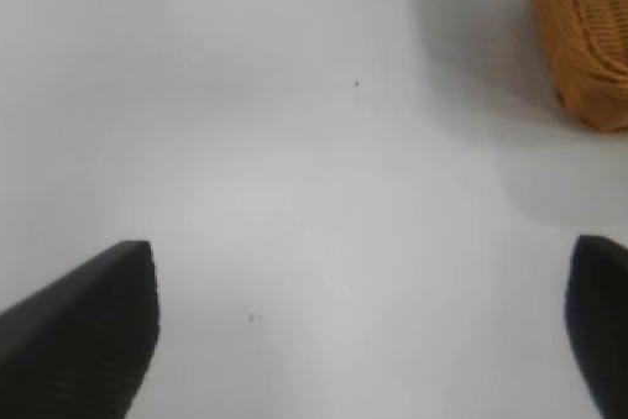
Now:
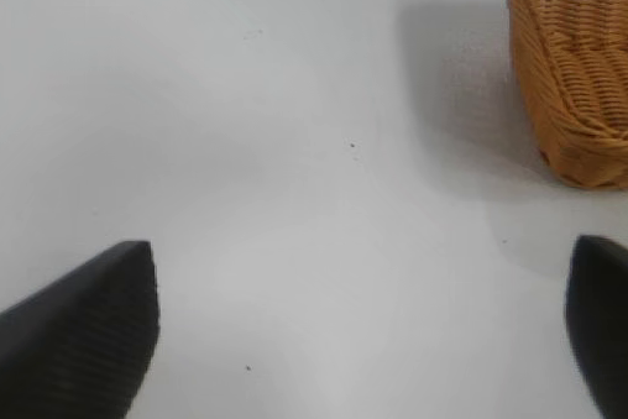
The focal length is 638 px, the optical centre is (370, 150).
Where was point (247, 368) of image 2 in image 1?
[249, 317]
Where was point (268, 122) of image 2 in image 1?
[267, 55]
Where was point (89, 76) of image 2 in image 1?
[74, 0]
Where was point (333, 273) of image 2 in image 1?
[335, 219]
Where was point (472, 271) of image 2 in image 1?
[480, 218]
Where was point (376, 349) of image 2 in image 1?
[379, 298]
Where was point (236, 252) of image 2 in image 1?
[235, 196]
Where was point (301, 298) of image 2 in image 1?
[302, 245]
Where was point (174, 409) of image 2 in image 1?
[174, 358]
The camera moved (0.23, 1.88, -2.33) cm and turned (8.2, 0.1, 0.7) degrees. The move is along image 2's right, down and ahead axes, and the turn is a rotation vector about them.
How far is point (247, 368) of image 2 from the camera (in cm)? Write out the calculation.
Same point in image 1: (249, 317)
Lens distortion: small
Without the rotation = (249, 317) rotated by (-8.2, -0.1, -0.7) degrees = (244, 421)
Parallax in y = 421 - 368 = 53 px
Pixels from centre = 421 - 150 = 271 px
Depth = (focal length * move down - pixels from centre * move ahead) / parallax = (638 * 1.88 - 271 * (-2.33)) / 53 = (1199.44 - (-631.43)) / 53 = 1830.87 / 53 = 34.5 cm
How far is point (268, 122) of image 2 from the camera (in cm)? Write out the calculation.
Same point in image 1: (267, 55)
Lens distortion: small
Without the rotation = (267, 55) rotated by (-8.2, -0.1, -0.7) degrees = (266, 148)
Parallax in y = 148 - 122 = 26 px
Pixels from centre = 148 - 150 = -2 px
Depth = (focal length * move down - pixels from centre * move ahead) / parallax = (638 * 1.88 - (-2) * (-2.33)) / 26 = (1199.44 - 4.66) / 26 = 1194.78 / 26 = 46.0 cm
